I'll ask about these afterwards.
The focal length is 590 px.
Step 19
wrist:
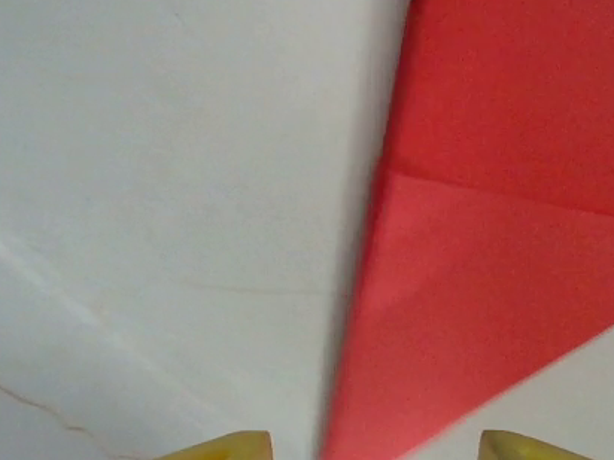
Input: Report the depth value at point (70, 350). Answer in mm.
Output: 157
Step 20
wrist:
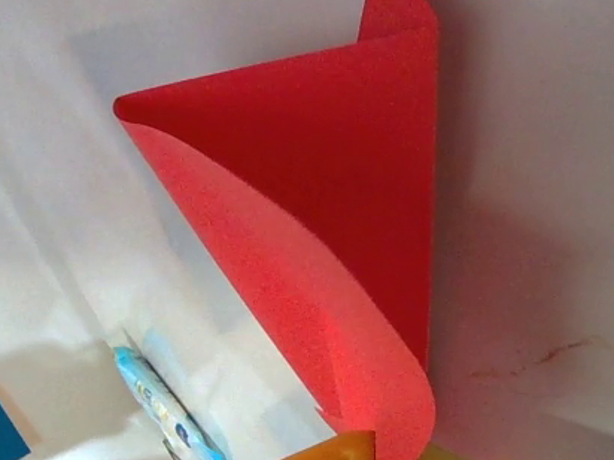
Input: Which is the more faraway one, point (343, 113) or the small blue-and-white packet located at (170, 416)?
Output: small blue-and-white packet located at (170, 416)
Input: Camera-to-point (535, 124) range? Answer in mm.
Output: 76
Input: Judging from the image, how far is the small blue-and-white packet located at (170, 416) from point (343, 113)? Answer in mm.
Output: 431
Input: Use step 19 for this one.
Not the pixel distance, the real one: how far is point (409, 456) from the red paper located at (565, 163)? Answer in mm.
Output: 95
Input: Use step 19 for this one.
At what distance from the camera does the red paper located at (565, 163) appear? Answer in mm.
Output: 157
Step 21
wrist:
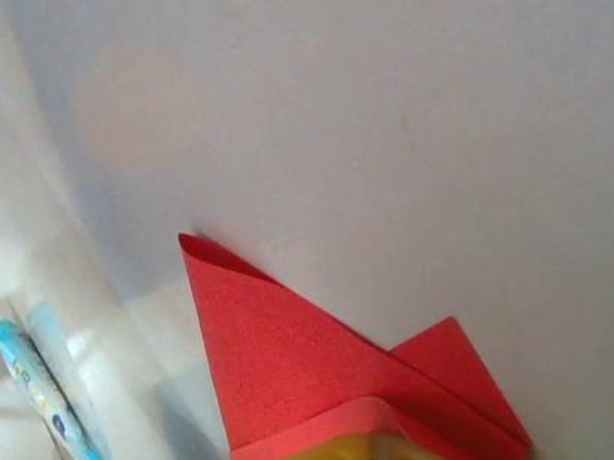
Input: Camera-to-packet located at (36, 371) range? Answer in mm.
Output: 447
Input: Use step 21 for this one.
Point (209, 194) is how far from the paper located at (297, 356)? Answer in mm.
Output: 34
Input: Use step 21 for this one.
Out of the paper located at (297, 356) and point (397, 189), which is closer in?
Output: point (397, 189)
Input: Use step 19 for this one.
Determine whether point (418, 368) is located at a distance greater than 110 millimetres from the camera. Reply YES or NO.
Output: YES.
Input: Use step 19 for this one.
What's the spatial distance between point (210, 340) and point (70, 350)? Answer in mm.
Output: 35
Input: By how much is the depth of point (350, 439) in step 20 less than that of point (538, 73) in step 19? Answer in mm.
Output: 69
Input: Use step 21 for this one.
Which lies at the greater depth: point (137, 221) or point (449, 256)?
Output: point (137, 221)
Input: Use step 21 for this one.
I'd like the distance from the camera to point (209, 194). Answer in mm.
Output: 112
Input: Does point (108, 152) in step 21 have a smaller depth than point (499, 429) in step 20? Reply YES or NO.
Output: NO.
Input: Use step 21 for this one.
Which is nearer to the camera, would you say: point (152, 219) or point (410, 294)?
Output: point (410, 294)
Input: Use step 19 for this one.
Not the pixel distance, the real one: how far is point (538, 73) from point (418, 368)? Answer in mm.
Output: 87
